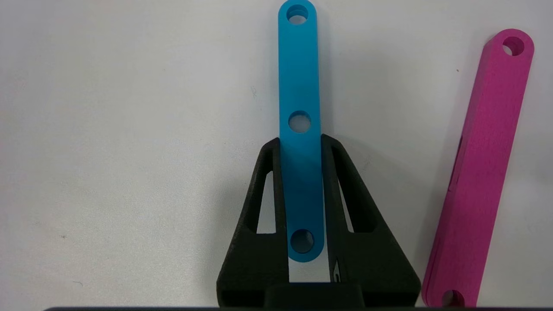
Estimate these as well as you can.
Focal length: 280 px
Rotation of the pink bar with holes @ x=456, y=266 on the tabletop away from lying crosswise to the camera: 72°
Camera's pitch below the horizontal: 82°
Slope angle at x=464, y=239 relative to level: 2°
